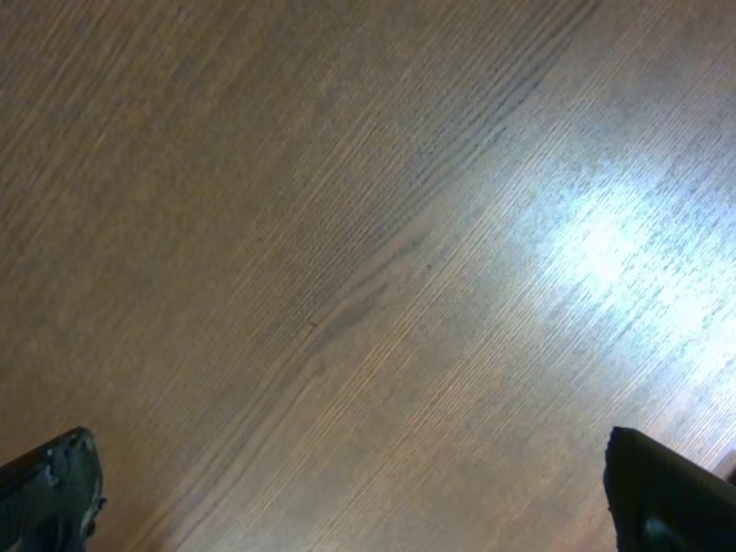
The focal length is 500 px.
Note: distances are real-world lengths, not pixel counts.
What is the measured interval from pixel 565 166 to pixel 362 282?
0.454ft

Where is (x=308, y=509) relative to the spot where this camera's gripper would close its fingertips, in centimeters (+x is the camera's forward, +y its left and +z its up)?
(22.5, 3.3, -11.7)

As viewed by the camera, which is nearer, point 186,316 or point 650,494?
point 650,494

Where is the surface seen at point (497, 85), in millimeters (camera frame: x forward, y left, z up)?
(280, -72, 106)

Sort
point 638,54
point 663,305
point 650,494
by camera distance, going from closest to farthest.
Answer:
1. point 650,494
2. point 638,54
3. point 663,305

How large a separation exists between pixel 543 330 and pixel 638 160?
0.388ft

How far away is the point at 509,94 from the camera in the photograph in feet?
0.927

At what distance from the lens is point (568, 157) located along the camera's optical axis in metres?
0.299

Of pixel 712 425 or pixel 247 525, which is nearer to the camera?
pixel 247 525

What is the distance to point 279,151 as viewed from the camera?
26.3 centimetres

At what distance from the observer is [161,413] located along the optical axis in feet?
0.930

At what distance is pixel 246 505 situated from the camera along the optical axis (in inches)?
12.19

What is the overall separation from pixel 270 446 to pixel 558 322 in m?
0.198

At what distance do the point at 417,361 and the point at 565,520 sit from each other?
17.7 cm

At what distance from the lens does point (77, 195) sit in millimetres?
247

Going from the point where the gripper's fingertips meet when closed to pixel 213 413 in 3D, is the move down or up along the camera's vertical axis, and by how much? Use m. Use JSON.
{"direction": "down", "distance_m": 0.047}

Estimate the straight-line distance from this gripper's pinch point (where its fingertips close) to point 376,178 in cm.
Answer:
20.3

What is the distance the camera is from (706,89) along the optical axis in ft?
1.008

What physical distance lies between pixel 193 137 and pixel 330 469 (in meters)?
0.216

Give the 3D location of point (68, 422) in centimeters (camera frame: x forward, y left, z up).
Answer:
(27.3, 17.1, -8.4)

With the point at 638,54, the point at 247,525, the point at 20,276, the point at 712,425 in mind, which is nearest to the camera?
the point at 20,276

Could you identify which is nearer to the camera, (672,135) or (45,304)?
(45,304)

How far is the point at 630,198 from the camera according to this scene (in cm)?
31.4

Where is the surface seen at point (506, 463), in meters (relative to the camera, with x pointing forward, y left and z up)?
(0.344, -0.094, -0.128)

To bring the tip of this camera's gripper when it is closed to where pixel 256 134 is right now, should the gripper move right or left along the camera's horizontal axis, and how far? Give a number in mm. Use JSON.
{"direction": "left", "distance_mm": 53}

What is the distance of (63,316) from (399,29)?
0.775 feet

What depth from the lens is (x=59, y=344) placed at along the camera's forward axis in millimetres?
262
